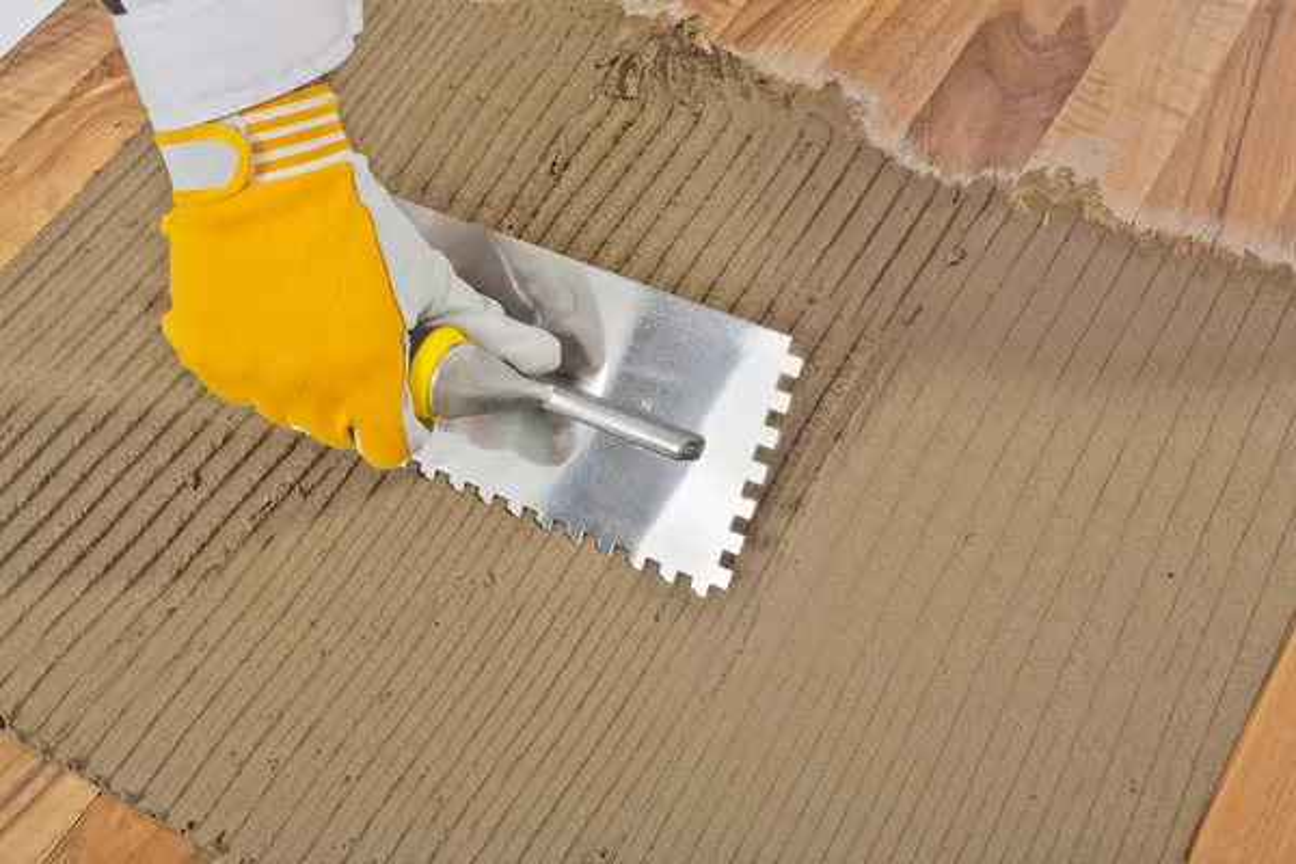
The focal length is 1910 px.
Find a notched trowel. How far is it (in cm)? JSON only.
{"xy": [603, 405], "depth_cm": 89.8}
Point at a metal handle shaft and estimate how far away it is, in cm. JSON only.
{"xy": [508, 387], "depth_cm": 88.3}
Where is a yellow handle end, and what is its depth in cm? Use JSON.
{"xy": [430, 366], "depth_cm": 85.0}
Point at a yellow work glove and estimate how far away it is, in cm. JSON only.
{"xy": [309, 279], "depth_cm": 78.0}
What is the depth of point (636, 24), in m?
1.076
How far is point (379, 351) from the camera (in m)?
0.804
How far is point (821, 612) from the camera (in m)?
0.920
